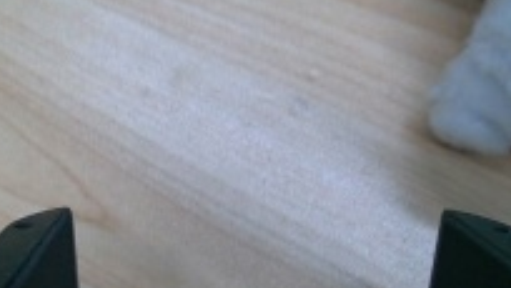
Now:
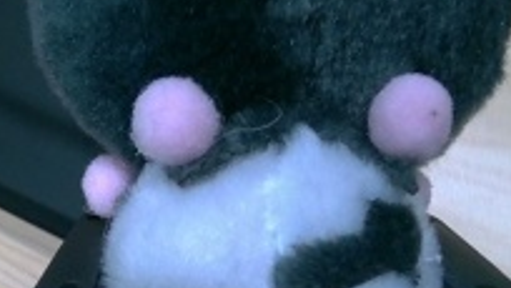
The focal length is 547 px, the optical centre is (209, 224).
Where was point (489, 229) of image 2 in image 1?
out of view
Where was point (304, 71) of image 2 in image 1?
moved
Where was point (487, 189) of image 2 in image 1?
out of view
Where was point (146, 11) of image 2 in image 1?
moved
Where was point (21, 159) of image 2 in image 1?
out of view
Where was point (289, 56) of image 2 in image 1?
out of view
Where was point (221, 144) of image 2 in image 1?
out of view
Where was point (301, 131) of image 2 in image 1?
out of view
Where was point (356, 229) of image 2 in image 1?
out of view
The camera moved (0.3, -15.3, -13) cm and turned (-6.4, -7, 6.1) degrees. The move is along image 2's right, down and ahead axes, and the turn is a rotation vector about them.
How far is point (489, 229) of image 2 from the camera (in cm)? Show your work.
Match in image 1: out of view, so can't triangulate
Depth by eye ≈ 25.5 cm
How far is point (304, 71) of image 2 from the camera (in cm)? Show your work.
Match in image 1: it moved, so can't triangulate
Depth by eye ≈ 6.2 cm
